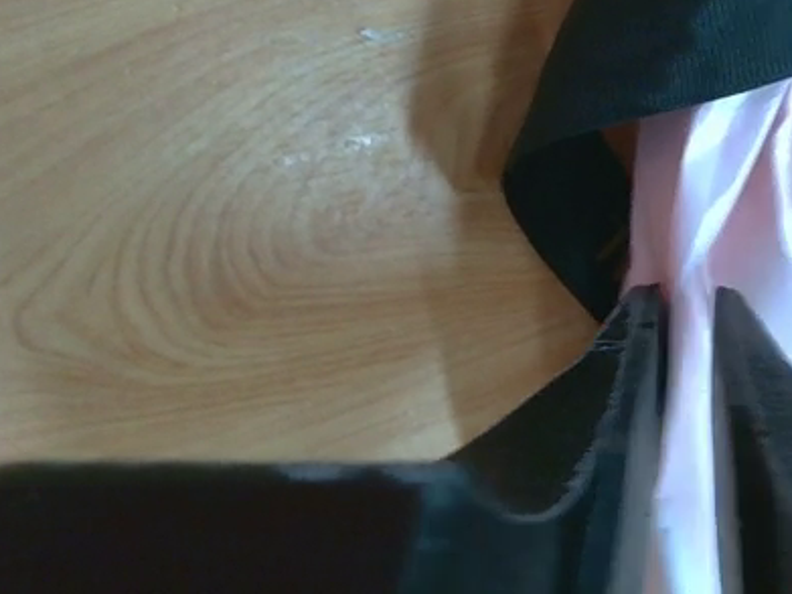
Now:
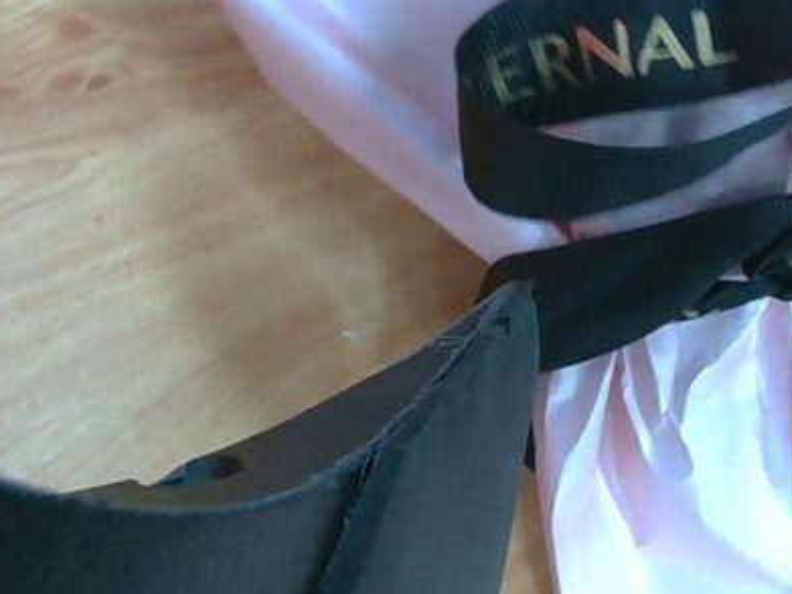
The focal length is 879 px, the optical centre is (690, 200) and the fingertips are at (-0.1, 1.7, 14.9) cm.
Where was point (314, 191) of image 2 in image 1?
out of view
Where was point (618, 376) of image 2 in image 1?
[777, 126]
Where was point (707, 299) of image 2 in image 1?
out of view
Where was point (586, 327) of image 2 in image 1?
[765, 45]
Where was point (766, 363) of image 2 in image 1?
out of view
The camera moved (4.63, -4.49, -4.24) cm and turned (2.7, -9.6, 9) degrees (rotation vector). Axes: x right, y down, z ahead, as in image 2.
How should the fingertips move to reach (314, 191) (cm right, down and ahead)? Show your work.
Match in image 1: out of view, so can't triangulate
Depth ≈ 19.8 cm
Right of the camera = (x - centre x) × depth / focal length = (314 - 690) × 19.8 / 879 = -8.5 cm
Down from the camera = (y - centre y) × depth / focal length = (191 - 200) × 19.8 / 879 = -0.2 cm
Offset = (right, down, depth) - fingertips = (-8.5, -0.2, 19.8) - (-0.1, 1.7, 14.9) = (-8.4, -1.9, 4.9) cm
Between the fingers? no
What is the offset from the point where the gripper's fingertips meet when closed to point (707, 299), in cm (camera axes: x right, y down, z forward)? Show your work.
Match in image 1: out of view, so can't triangulate
Depth ≈ 16.4 cm
Right of the camera = (x - centre x) × depth / focal length = (707 - 690) × 16.4 / 879 = 0.3 cm
Down from the camera = (y - centre y) × depth / focal length = (299 - 200) × 16.4 / 879 = 1.8 cm
Offset = (right, down, depth) - fingertips = (0.3, 1.8, 16.4) - (-0.1, 1.7, 14.9) = (0.4, 0.1, 1.5) cm
Between the fingers? maybe
